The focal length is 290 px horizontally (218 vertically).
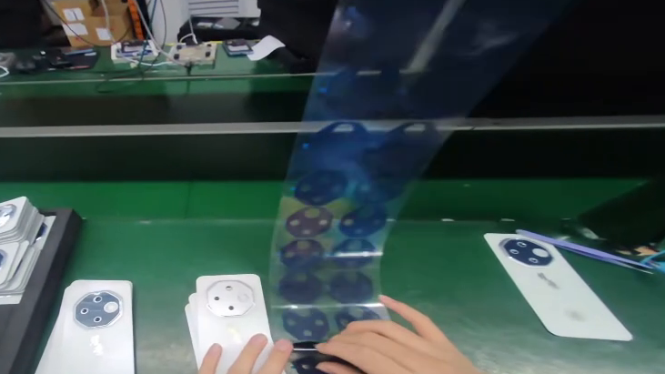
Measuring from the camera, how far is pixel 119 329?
21.5 centimetres

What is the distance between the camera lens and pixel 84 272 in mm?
257

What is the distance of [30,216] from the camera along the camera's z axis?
253 mm

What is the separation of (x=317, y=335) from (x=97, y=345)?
233mm

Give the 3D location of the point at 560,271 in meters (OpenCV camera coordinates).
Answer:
(0.258, 0.143, 0.469)

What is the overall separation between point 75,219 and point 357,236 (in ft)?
1.20

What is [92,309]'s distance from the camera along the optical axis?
0.22 metres

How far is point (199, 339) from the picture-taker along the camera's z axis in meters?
0.24

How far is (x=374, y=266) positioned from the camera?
0.36m

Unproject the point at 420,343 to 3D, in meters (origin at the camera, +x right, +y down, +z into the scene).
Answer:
(0.072, 0.165, 0.252)

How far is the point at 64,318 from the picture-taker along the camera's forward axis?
204mm

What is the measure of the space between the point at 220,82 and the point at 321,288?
78.4 centimetres

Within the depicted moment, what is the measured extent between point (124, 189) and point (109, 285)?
29.4 cm

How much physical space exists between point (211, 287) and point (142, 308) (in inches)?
3.41

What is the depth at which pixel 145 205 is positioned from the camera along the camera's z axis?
1.322 ft

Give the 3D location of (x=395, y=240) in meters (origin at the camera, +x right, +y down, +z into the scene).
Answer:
(0.081, 0.095, 0.443)

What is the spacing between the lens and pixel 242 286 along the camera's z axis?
11.77 inches
